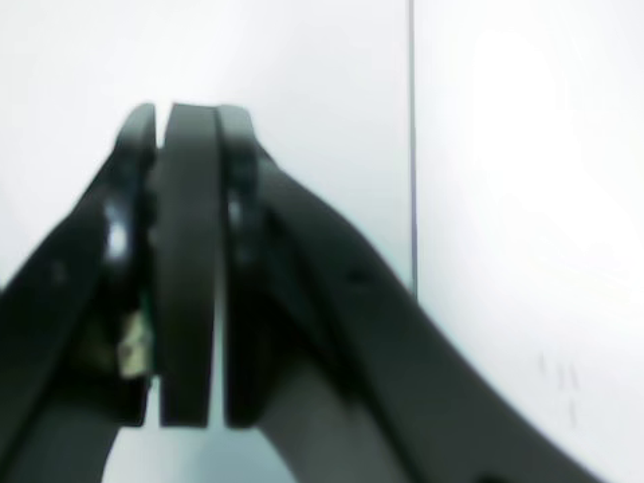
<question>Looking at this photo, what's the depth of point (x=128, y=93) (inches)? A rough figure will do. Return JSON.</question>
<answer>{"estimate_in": 9}</answer>
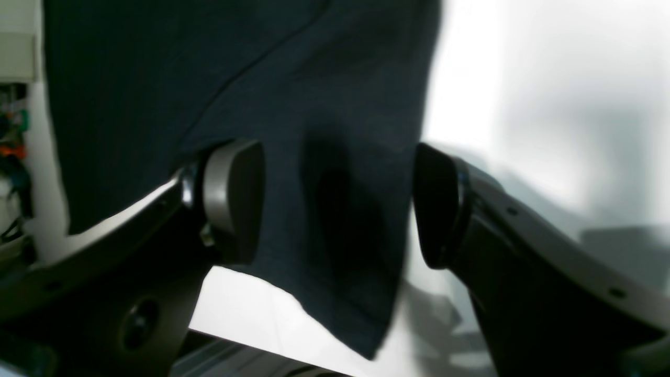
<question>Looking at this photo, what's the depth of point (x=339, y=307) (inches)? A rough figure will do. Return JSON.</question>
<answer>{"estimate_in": 6}</answer>
